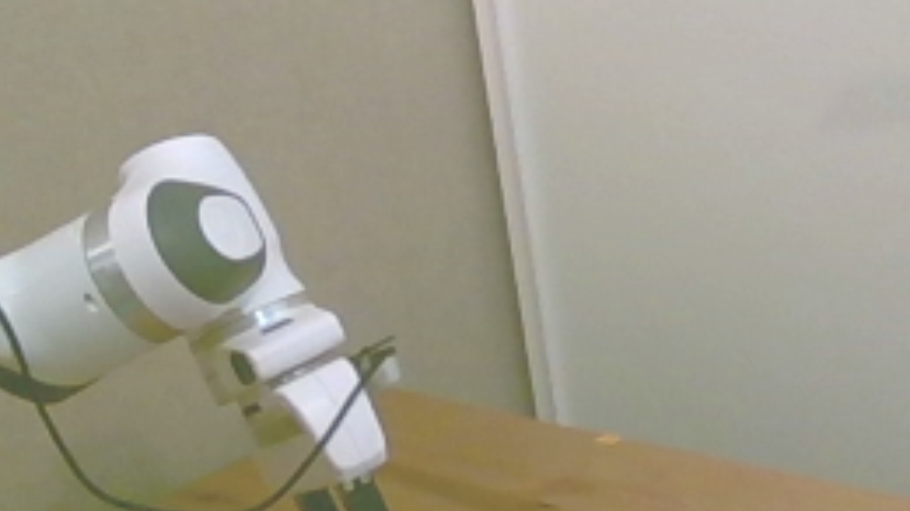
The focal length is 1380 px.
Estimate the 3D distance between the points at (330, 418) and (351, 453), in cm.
2.5
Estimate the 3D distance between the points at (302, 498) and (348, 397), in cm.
15.5
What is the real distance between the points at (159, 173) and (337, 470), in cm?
22.0
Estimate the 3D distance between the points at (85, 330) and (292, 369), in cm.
12.5
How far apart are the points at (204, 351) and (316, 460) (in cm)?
10.9
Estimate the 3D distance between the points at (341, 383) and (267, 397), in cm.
5.4
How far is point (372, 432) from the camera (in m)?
0.867
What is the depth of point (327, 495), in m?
0.986
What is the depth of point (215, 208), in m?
0.854
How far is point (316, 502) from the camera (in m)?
0.982
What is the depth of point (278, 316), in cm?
91.4
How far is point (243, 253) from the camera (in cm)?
85.9
